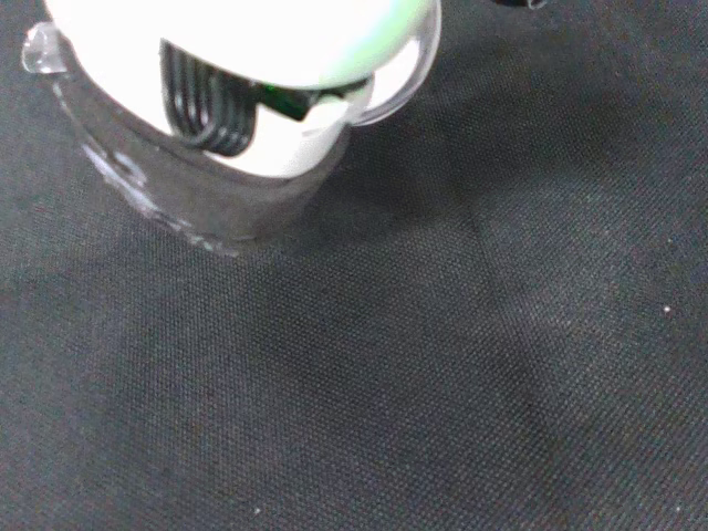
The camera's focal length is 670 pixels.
<question>Between the black cloth worktop at <499, 364> and the surface at <185, 506>, what's the distance?</question>
<answer>5.7 centimetres</answer>
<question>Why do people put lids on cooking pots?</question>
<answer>A lid traps heat and steam, so food cooks faster.</answer>
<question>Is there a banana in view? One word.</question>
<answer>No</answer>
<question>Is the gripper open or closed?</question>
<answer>Can't tell from this view</answer>
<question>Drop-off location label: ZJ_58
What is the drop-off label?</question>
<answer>ZJ_58</answer>
<question>What's the depth of the surface at <595, 342> in this frame?</question>
<answer>11.7 centimetres</answer>
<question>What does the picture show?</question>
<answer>A white, rounded object with black ridges and a dark lower part sits at the top left on a dark woven surface.</answer>
<question>What distance is there between the surface at <595, 342> and the surface at <491, 144>?</question>
<answer>4.9 centimetres</answer>
